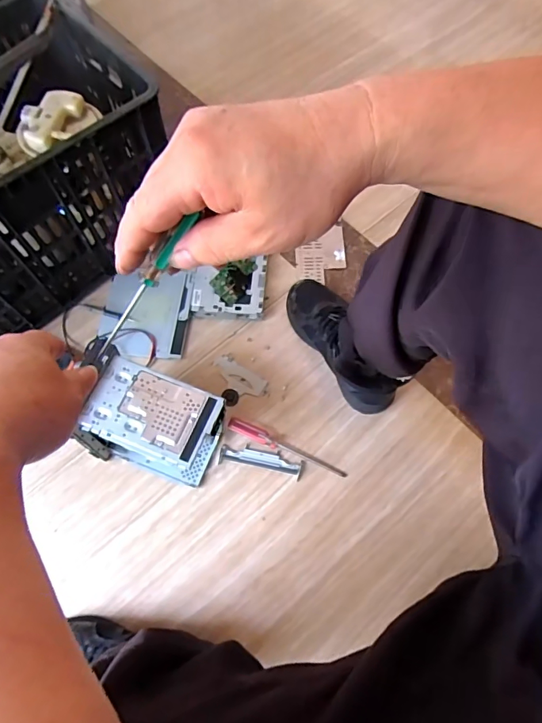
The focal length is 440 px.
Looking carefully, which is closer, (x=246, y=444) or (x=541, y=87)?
(x=541, y=87)

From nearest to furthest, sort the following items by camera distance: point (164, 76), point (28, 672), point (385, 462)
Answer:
point (28, 672)
point (385, 462)
point (164, 76)

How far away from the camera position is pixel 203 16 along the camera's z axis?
1.269 meters

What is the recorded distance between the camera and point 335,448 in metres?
0.719

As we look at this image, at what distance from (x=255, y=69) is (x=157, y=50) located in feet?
0.790

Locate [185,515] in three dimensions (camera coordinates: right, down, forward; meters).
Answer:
(-0.132, 0.239, 0.689)

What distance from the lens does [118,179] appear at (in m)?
0.709

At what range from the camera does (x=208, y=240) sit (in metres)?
0.228

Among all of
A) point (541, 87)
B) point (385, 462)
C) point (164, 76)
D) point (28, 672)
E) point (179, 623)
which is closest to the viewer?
point (28, 672)

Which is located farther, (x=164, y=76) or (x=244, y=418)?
(x=164, y=76)

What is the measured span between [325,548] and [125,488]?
12.83 inches

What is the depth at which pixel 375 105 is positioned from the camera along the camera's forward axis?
0.202 m

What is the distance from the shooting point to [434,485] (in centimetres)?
69.6

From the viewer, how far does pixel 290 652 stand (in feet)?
2.040

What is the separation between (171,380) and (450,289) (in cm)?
36.4

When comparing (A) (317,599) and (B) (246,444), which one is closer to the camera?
(A) (317,599)

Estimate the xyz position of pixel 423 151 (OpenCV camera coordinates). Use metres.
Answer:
(0.071, -0.097, 0.206)

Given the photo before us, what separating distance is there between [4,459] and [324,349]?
0.558m

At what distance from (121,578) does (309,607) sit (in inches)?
11.00

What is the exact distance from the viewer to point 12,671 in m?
0.142

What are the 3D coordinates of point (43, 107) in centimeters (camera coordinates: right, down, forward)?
(-32.5, -36.2, 63.4)

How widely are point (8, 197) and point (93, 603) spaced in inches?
22.65

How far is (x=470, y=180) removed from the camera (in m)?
0.226
